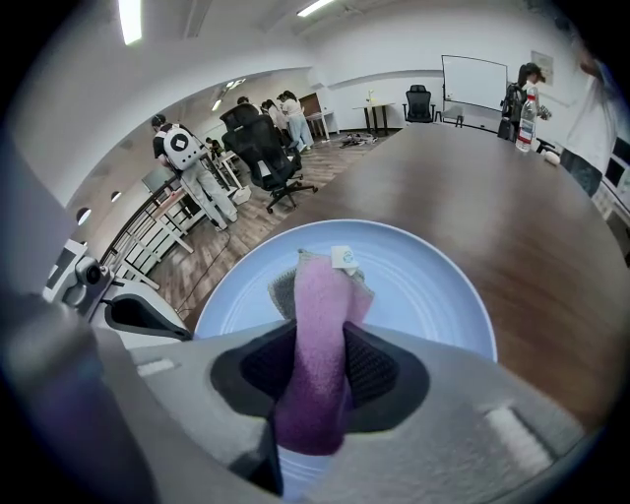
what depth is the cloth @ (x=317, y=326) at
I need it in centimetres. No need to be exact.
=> around 9 centimetres
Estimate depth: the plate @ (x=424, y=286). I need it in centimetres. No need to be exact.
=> around 11 centimetres
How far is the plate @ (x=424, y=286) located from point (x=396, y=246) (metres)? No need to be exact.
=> around 0.05 metres
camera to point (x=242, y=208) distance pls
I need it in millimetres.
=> around 2220 millimetres
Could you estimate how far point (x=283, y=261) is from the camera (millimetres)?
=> around 177 millimetres
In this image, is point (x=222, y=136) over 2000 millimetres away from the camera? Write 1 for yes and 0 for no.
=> 0
